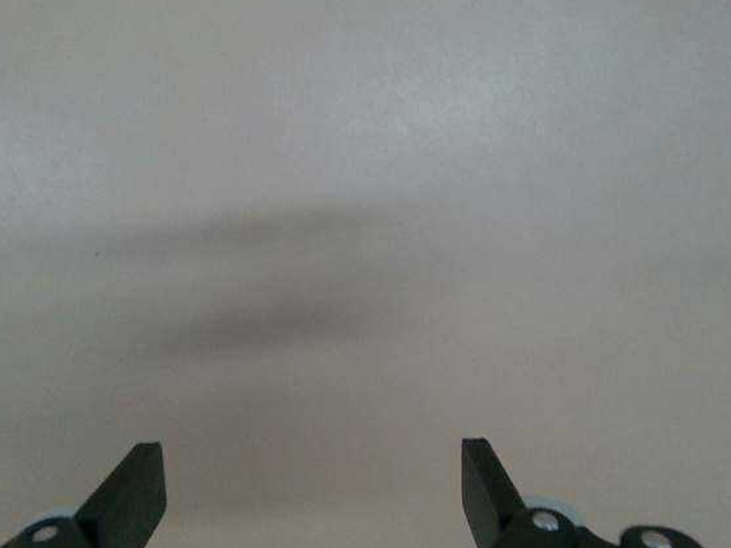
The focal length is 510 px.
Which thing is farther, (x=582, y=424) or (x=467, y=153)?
(x=582, y=424)

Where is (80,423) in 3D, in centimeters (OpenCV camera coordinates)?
(-30.7, 16.1, 53.4)

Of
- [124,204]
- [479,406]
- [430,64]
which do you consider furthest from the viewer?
[479,406]

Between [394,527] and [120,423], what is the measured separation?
0.318 meters

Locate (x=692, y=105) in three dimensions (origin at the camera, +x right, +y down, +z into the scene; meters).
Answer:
(0.294, -0.152, 0.457)

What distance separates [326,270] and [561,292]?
0.230m

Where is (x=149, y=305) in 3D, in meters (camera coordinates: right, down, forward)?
(-0.219, 0.032, 0.505)

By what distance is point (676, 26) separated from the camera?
17.41 inches

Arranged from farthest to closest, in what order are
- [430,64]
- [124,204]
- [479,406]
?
[479,406]
[124,204]
[430,64]

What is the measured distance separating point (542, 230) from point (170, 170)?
36.0 cm

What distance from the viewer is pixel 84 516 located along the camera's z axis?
0.372 feet

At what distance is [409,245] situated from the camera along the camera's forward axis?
489mm

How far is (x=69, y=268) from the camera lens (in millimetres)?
497

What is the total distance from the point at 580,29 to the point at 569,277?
8.85 inches

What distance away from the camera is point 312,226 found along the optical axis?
1.593 ft

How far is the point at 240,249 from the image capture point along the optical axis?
19.35 inches

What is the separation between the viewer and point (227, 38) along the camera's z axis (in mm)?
448

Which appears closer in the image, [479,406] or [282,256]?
[282,256]

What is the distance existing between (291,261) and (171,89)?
196mm

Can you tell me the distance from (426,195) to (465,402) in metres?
0.216

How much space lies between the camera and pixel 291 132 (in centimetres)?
46.6

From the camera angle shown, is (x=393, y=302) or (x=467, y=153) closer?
(x=467, y=153)

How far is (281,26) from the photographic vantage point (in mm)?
446
